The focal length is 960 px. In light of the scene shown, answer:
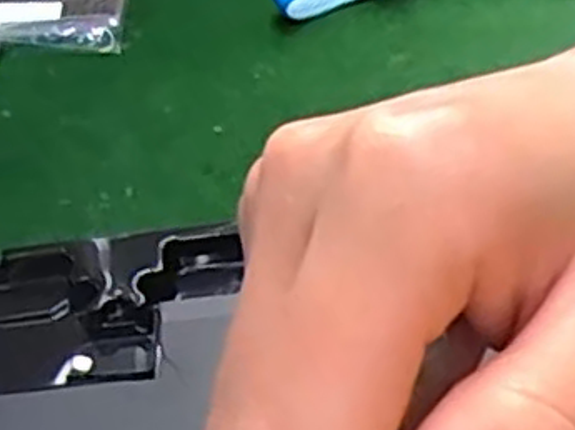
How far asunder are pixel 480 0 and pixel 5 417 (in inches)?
12.85

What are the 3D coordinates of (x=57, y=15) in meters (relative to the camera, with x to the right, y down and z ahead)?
(-0.118, -0.102, 0.486)

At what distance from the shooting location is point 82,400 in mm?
251

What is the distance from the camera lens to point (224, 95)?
1.429 feet

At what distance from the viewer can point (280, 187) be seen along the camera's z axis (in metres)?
0.151

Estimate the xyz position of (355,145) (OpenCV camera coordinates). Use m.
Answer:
(0.010, -0.010, 0.136)

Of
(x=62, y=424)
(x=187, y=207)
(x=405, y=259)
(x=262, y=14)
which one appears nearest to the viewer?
(x=405, y=259)

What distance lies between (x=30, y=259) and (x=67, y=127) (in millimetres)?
160

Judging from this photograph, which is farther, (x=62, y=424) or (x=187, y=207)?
(x=187, y=207)

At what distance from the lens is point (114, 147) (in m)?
0.414

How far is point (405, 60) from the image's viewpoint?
45.3 centimetres

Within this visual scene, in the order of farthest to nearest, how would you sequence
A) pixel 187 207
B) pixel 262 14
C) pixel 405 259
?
1. pixel 262 14
2. pixel 187 207
3. pixel 405 259

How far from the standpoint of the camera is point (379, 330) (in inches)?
5.05

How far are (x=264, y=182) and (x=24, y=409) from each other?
12.8cm

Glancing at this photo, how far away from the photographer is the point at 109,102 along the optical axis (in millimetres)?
437

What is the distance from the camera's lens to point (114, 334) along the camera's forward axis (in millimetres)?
267

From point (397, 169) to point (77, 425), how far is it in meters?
0.145

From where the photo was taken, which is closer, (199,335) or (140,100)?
(199,335)

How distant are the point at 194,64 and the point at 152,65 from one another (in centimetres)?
2.0

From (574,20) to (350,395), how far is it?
1.245 feet

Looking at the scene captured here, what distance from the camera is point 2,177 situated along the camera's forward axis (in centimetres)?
40.7

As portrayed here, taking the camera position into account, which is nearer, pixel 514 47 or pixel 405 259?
pixel 405 259

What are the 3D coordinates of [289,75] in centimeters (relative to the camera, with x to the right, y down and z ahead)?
(0.1, -6.5, 44.4)
